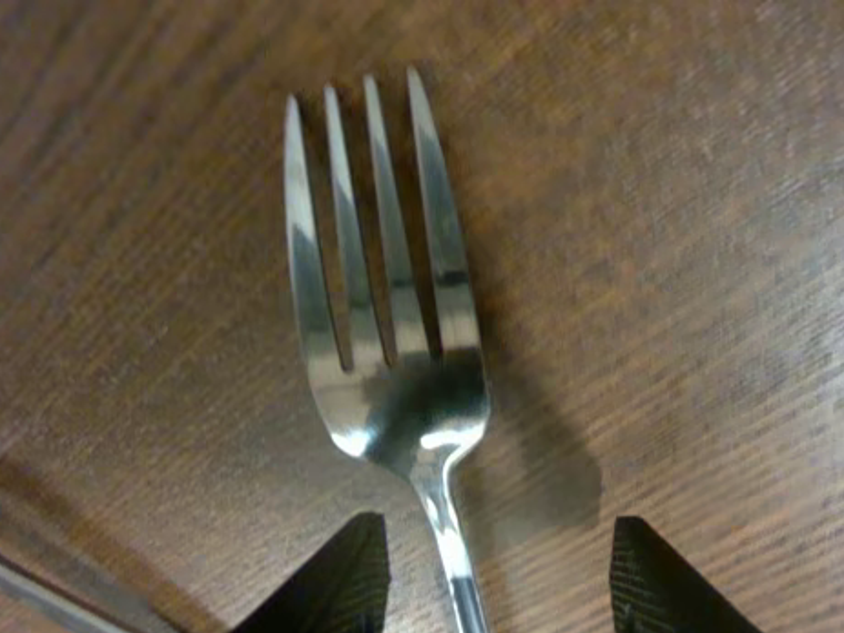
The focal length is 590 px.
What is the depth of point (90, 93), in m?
0.087
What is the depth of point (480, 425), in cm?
9.3
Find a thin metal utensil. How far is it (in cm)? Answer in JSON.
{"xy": [102, 628], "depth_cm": 13.3}
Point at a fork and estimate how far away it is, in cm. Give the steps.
Pixel: (407, 407)
Endpoints: (311, 386), (480, 357)
Span in pixels = √((480 - 311)² + (386 - 357)²) = 171 px
Physical span ≈ 2.8 cm
Depth = focal length × physical span / span in pixels = 590 × 2.8 / 171 = 9.7 cm
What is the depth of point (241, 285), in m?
0.096
